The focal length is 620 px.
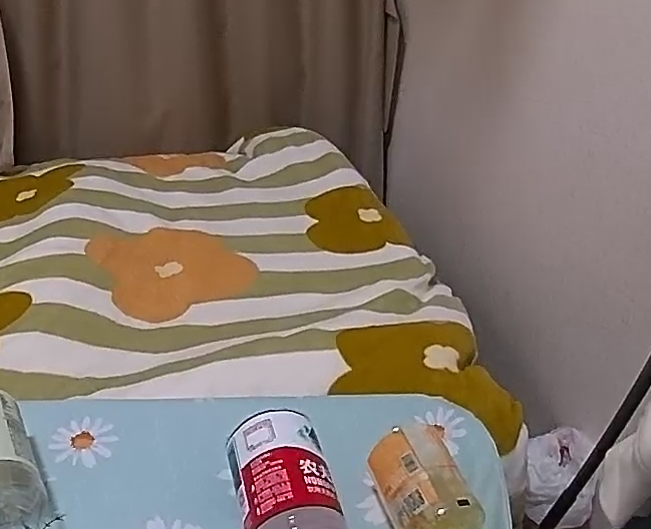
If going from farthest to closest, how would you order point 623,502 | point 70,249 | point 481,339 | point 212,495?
1. point 481,339
2. point 70,249
3. point 212,495
4. point 623,502

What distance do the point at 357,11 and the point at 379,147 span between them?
14.66 inches

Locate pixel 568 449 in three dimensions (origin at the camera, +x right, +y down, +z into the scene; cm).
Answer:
(37.7, 25.2, 85.3)

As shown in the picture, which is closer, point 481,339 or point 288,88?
point 481,339

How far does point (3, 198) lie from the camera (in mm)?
1248

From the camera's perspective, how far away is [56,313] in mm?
840

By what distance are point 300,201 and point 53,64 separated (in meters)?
0.759

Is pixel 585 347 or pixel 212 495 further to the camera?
pixel 585 347

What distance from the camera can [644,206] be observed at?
0.744 metres

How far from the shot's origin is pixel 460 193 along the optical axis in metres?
1.268

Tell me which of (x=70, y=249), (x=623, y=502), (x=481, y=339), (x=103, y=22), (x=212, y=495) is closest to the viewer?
(x=623, y=502)

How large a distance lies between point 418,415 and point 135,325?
0.521 meters

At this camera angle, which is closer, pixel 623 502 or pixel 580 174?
pixel 623 502

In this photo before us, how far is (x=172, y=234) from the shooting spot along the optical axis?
1.127 metres

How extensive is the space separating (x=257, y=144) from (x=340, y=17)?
422 mm

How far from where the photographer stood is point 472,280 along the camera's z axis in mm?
1229

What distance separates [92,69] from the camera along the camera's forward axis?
1.463 m

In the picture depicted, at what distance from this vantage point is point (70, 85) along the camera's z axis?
147.6 centimetres

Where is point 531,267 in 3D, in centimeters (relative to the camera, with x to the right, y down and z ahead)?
(35.4, -0.9, 102.1)

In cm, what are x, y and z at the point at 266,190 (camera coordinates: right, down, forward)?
(-12.3, -16.0, 133.2)

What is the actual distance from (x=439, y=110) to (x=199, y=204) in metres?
0.568

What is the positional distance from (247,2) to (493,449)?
139.3cm

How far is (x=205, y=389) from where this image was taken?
26.03 inches
